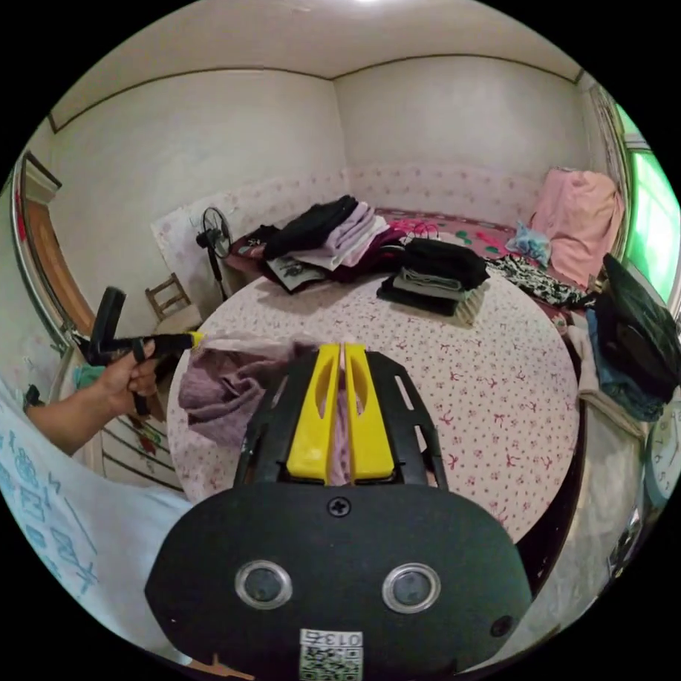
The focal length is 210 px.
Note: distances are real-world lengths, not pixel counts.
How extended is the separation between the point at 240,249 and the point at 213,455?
2.107 m

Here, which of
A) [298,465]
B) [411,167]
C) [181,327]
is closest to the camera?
[298,465]

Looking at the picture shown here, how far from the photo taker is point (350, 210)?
70.6cm

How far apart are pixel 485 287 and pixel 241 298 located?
104.5 centimetres

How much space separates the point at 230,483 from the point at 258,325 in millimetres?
510

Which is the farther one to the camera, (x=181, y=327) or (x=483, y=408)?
(x=181, y=327)

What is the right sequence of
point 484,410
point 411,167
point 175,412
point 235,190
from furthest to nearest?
point 411,167, point 235,190, point 175,412, point 484,410

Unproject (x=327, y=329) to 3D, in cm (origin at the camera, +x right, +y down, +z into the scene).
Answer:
(-3.8, -3.4, 62.5)

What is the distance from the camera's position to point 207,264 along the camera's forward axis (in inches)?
70.14

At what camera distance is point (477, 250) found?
1220 mm

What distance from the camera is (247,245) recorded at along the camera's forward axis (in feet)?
6.300

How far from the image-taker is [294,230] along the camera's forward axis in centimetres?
66.7

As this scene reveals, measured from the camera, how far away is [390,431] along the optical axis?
70mm

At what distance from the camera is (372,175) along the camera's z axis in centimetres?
238.2

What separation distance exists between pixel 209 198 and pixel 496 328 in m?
2.443

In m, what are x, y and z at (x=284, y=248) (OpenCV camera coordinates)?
(-0.204, -0.335, 0.702)

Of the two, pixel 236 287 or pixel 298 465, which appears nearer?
pixel 298 465

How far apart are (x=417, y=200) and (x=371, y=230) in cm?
218.8

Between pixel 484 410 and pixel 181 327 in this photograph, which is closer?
pixel 484 410

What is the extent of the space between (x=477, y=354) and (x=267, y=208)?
248.7cm

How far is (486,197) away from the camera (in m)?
1.700

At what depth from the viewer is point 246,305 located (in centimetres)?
82.5

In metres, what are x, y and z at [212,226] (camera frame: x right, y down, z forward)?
(-1.076, -0.977, 1.424)
